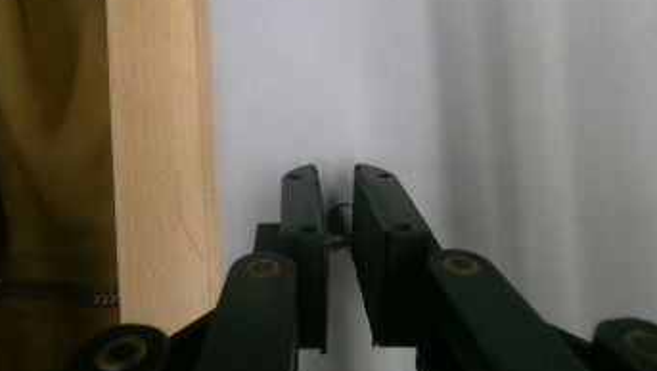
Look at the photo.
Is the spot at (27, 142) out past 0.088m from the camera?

yes

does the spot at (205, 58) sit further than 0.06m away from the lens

yes

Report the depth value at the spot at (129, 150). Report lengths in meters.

0.13

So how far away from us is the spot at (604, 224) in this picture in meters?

0.11

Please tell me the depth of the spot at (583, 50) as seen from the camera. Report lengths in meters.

0.11

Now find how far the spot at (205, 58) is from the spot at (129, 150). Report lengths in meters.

0.04

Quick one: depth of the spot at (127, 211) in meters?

0.13

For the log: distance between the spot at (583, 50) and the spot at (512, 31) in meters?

0.02

